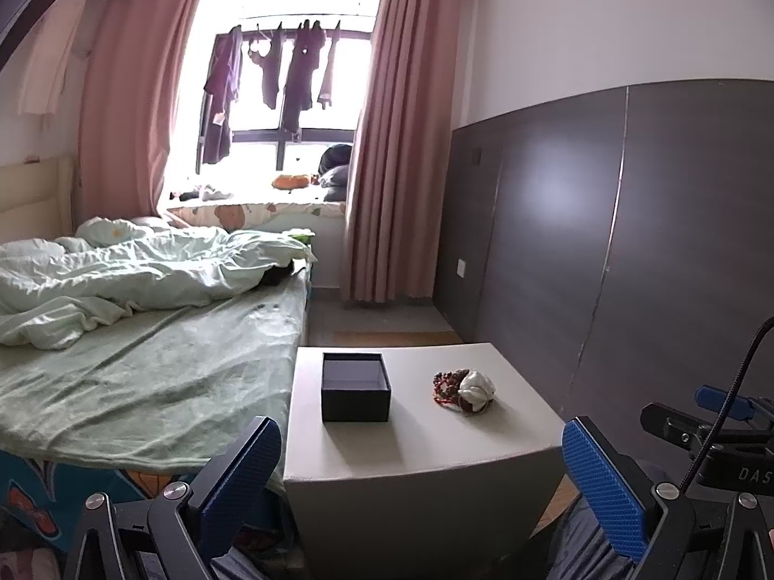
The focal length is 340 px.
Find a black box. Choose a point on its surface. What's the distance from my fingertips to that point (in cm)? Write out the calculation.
Where the fingertips would meet: pixel (417, 407), depth ≈ 13.1 cm
Black box: pixel (357, 392), depth ≈ 46.6 cm
Forward = object depth - fingertip depth = 46.6 - 13.1 = 33.5 cm
Right of the fingertips ≈ -8.6 cm
Down from the fingertips ≈ 6.8 cm
Straight-line distance = √(forward² + right² + down²) = √(33.5² + (-8.6)² + 6.8²) = 35.2 cm
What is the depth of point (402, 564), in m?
0.490
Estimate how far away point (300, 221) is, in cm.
190.7
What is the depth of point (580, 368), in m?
0.931
